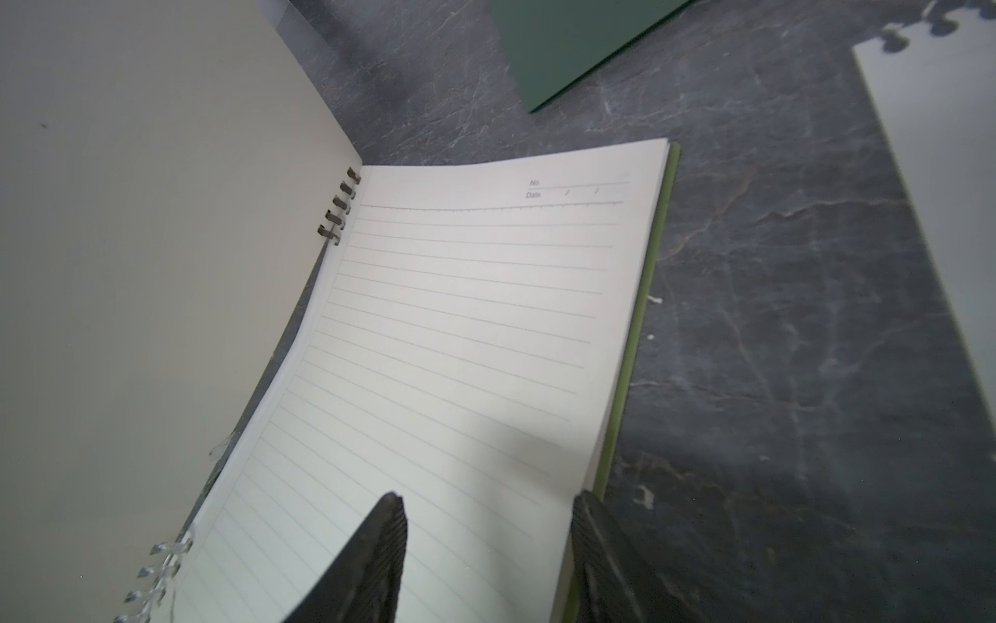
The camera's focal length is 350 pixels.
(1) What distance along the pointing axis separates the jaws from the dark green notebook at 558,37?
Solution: 155 mm
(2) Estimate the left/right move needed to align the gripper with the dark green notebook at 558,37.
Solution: Right 34 mm
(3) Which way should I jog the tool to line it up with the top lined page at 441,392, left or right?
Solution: Left
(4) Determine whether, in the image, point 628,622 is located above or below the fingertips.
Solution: Below
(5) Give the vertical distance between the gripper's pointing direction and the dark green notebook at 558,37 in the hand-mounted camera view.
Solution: Up 125 mm
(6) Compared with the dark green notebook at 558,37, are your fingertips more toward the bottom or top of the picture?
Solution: Bottom
